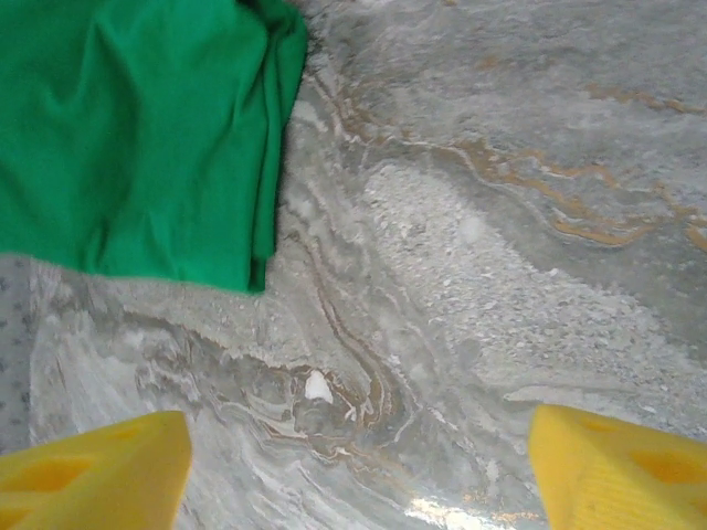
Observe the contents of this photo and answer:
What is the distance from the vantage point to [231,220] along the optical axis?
267 mm

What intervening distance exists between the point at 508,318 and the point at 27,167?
29.6 cm

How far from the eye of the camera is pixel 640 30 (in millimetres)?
154

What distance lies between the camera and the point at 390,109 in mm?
221

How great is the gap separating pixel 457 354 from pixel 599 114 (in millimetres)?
114

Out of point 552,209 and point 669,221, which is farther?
point 552,209

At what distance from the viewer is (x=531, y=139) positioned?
0.582 ft

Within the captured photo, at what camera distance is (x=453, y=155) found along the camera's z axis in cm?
19.9

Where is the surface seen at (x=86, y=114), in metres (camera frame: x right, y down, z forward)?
(-0.171, -0.096, 0.271)

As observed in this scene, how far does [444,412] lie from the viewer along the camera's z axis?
0.20 metres

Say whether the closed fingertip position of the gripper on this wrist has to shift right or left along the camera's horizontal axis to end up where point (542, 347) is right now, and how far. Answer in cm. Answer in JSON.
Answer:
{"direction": "right", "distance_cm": 7.5}

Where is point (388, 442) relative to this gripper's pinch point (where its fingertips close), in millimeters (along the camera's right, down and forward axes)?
(16, 54, 125)

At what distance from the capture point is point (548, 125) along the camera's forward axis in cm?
17.3

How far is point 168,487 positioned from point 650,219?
6.62 inches

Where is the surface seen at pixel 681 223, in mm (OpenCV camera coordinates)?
(112, -14, 146)

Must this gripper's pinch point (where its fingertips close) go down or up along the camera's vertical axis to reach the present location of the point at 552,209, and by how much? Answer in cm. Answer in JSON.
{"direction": "up", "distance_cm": 5.8}

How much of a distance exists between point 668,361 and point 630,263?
1.42 inches

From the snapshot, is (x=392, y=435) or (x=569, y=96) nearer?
(x=569, y=96)

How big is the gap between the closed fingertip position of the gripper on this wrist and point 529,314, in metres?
0.11

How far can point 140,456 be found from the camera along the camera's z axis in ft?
0.25

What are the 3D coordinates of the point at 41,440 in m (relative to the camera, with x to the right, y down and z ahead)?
(-0.394, 0.220, 0.537)

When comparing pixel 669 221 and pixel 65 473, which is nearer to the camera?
pixel 65 473

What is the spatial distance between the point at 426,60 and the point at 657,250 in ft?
0.43

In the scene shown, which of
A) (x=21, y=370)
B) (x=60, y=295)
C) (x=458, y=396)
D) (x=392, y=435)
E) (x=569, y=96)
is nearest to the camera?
(x=569, y=96)

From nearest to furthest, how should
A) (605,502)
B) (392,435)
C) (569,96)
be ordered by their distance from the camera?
(605,502)
(569,96)
(392,435)

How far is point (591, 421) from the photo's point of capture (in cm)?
8.1

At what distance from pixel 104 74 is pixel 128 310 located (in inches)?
8.31
